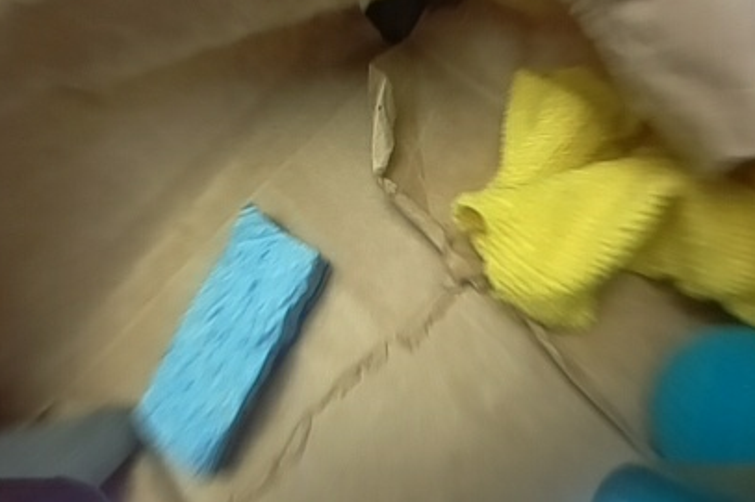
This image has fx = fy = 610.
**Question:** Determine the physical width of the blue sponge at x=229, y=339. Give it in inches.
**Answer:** A gripper closing on the blue sponge at x=229, y=339 needs an opening of about 1.1 inches.

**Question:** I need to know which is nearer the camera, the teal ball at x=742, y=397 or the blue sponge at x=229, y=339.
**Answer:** The nearer to the camera, of the teal ball at x=742, y=397 and the blue sponge at x=229, y=339, is the teal ball.

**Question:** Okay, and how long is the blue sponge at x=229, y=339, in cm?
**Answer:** End to end, the blue sponge at x=229, y=339 spans about 6.6 centimeters.

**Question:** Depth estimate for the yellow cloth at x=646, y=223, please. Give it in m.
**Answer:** The estimated depth of the yellow cloth at x=646, y=223 from the camera is 0.137 meters.

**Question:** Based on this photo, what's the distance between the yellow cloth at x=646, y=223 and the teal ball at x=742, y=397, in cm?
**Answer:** The distance from the yellow cloth at x=646, y=223 to the teal ball at x=742, y=397 is 4.5 centimeters.

